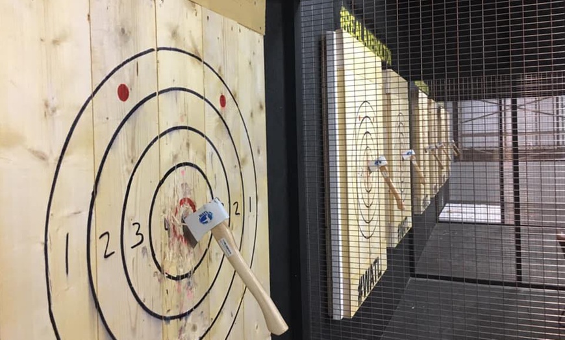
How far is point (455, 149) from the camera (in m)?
3.170
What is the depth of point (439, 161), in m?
3.311
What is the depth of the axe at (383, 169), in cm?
226.0
